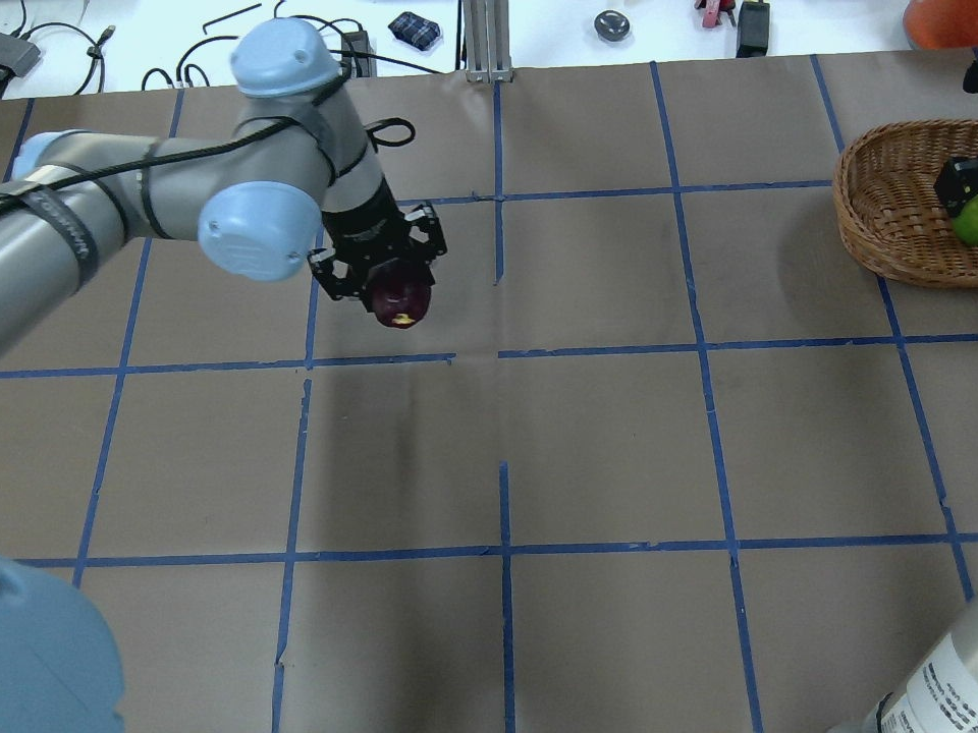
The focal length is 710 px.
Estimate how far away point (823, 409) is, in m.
0.83
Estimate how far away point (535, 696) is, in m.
0.72
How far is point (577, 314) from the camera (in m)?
0.90
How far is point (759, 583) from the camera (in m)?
0.76
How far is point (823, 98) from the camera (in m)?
1.02
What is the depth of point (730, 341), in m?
0.87
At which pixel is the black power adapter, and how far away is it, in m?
(752, 36), 1.152 m
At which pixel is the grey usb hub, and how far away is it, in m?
(15, 56), 1.229 m
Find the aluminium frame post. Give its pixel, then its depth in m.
(485, 22), 0.972 m
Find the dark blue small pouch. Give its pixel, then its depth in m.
(416, 31), 1.209 m
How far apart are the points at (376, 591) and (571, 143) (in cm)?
65.8
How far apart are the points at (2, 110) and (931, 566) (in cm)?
140.9
